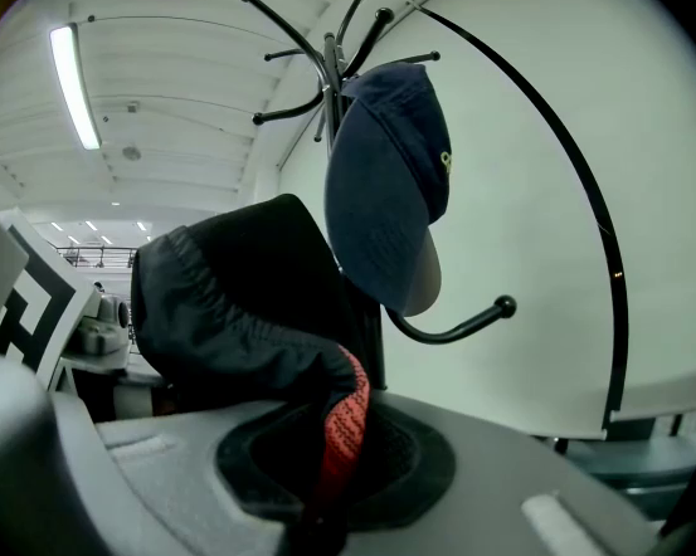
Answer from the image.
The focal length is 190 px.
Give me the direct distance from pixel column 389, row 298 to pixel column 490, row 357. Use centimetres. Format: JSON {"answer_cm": 41.9}
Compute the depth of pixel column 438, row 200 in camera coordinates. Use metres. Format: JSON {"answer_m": 0.123}
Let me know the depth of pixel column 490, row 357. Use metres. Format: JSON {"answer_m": 0.358}
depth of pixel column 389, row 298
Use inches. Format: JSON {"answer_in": 4.7}
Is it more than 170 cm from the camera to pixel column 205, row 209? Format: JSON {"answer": true}
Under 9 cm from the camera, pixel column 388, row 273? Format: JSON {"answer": false}
